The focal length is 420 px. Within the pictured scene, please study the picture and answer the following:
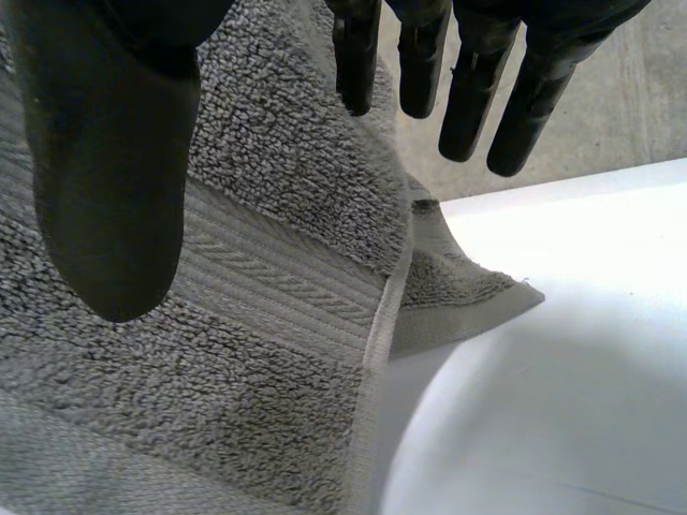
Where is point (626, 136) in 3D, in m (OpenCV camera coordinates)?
(0.357, -0.146, 0.522)

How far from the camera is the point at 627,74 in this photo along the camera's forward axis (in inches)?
19.73

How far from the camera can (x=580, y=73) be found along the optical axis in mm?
527

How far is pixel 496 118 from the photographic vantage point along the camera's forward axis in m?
0.604

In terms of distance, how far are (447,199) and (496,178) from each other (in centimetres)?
8.6

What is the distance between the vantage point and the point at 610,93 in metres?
0.517

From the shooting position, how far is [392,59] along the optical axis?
0.667 meters

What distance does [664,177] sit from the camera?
0.431 metres

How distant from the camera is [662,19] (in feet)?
1.534

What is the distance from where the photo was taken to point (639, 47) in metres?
0.487

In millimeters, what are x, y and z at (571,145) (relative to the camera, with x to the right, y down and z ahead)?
(309, -145, 561)

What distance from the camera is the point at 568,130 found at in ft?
1.826

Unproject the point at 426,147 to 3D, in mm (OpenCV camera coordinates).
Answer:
(140, -172, 683)
